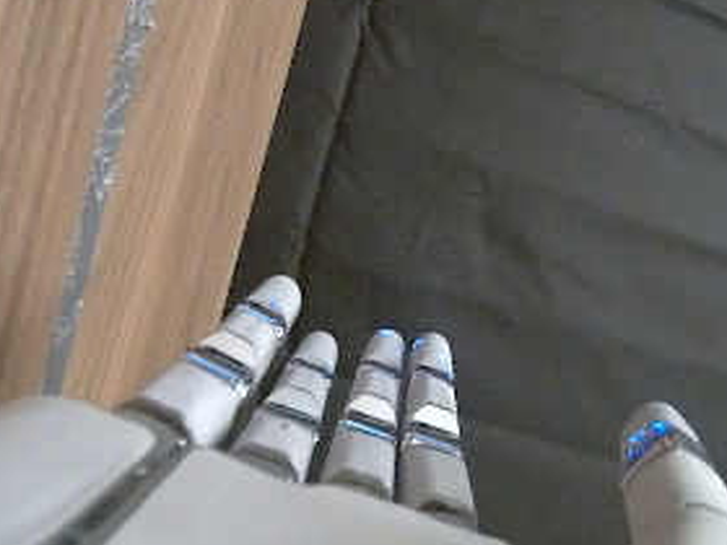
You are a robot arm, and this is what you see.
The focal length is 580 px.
Query: Under 0.94 m from the camera, the spot at pixel [292, 208]?
Result: yes
Query: What's the distance between the spot at pixel [588, 110] and the spot at pixel [419, 185]? I need it in metres. Leave out the unit.
Result: 0.159
Query: How far is the spot at pixel [466, 284] from me, looking through this camera? I need it in metres. Leave out the unit.
Result: 0.509
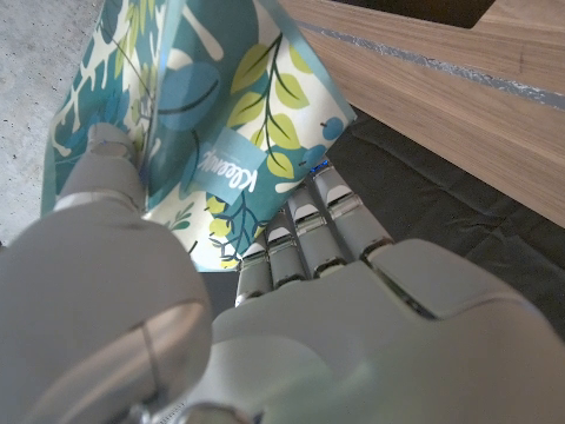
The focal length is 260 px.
Query: Under 0.1 m from the camera, the spot at pixel [559, 113]?
Result: no
Query: What's the distance between the spot at pixel [20, 38] and the spot at pixel [559, 113]? I need it in metres. Leave out the unit.
Result: 0.988
Query: How far is the spot at pixel [5, 94] from me, looking through this camera? I need it in metres. Leave out the unit.
Result: 0.660
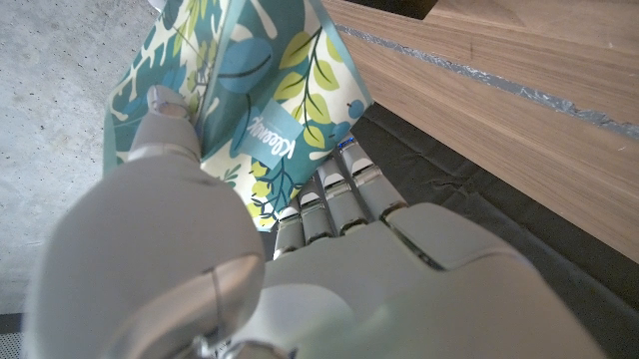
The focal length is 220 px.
Query: Under 0.5 m from the camera, the spot at pixel [571, 191]?
Result: yes
Query: What's the distance between the spot at pixel [513, 110] and the spot at pixel [425, 33]? I need it in metres. Leave out the unit.
Result: 0.144
Query: How far is the spot at pixel [439, 173] from me, looking through this camera? I need it in metres. Leave out the unit.
Result: 0.522
